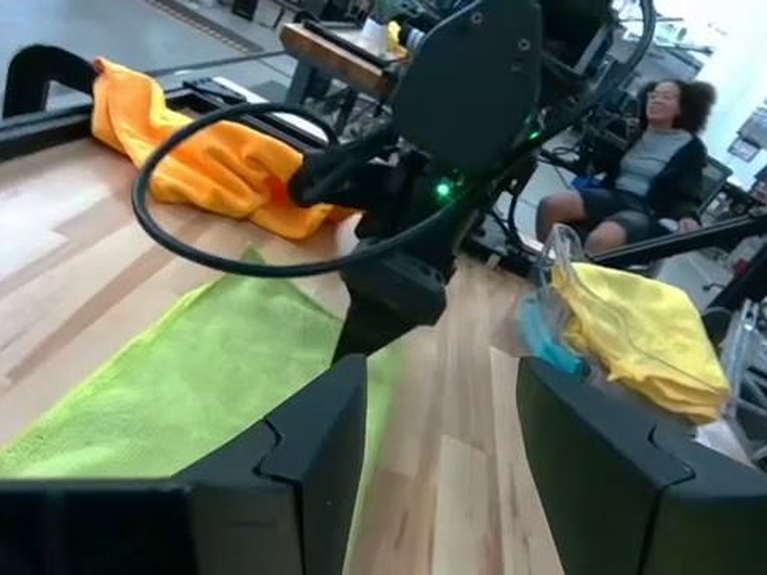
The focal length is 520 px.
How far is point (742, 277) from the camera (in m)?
0.640
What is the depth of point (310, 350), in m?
0.357
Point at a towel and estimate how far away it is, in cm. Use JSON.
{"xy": [235, 348], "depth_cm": 32.7}
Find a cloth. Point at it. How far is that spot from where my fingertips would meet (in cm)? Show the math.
Where the fingertips would meet: pixel (452, 382), depth ~ 11.0 cm
Cloth: pixel (636, 329), depth ~ 46.6 cm
Forward = object depth - fingertip depth = 46.6 - 11.0 = 35.6 cm
Right of the fingertips ~ 20.0 cm
Down from the fingertips ~ 1.5 cm
Distance = sqrt(forward**2 + right**2 + down**2) = sqrt(35.6**2 + 20.0**2 + 1.5**2) = 40.9 cm
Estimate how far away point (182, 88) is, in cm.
60.4
